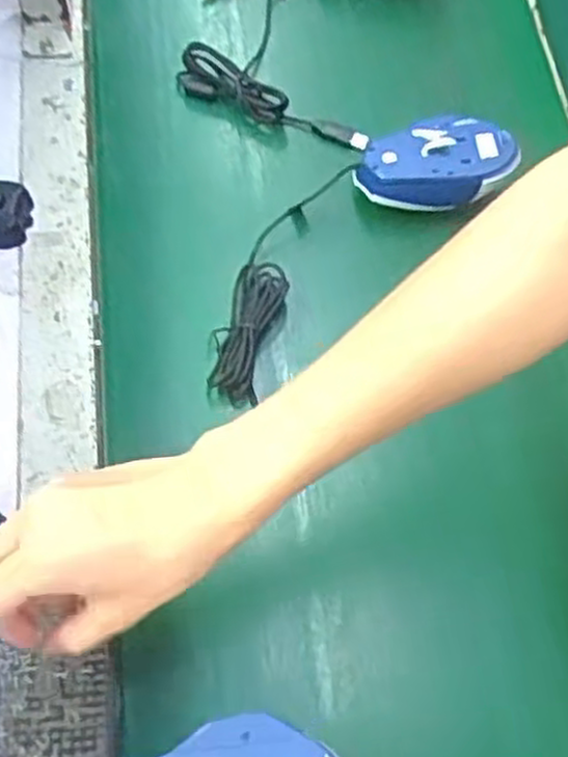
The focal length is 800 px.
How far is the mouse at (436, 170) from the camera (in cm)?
60.9
